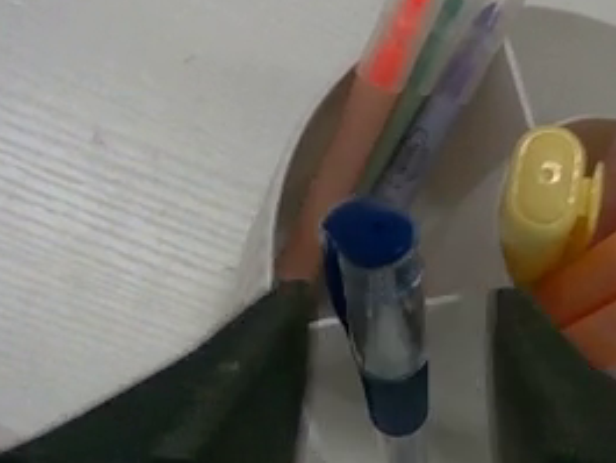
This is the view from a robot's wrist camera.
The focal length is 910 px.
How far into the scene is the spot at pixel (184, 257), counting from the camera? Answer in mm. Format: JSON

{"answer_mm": 287}

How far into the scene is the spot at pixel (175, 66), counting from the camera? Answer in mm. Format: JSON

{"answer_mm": 306}

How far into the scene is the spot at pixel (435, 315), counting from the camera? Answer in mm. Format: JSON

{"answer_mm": 197}

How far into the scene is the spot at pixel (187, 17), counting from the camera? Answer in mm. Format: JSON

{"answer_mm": 313}

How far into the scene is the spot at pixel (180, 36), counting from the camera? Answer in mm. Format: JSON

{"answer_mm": 310}

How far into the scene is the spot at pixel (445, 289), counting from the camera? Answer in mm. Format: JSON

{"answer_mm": 201}

